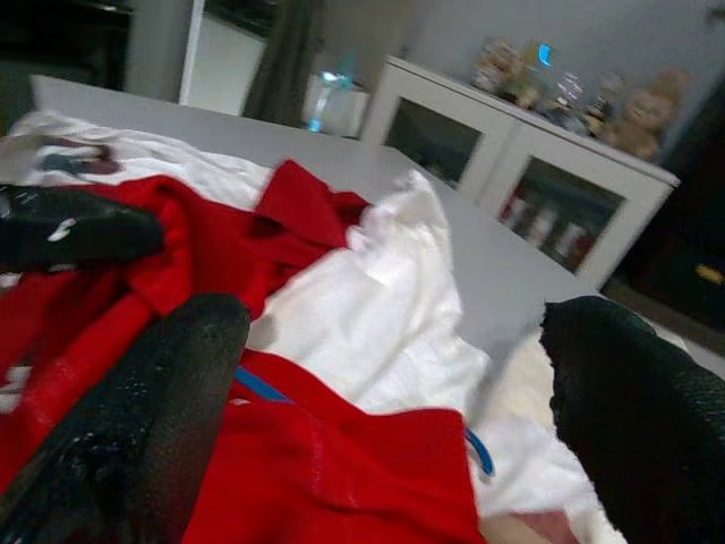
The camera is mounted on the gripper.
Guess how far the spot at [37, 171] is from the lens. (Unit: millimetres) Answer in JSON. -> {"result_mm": 457}
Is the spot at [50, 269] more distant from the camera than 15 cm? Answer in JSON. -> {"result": true}
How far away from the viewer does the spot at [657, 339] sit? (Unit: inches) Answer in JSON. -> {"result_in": 3.0}
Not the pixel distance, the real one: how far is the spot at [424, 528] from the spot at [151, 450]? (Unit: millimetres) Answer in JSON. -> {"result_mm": 179}
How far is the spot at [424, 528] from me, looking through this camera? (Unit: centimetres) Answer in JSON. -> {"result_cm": 20.3}
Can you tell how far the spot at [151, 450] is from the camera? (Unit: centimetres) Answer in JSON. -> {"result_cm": 6.0}
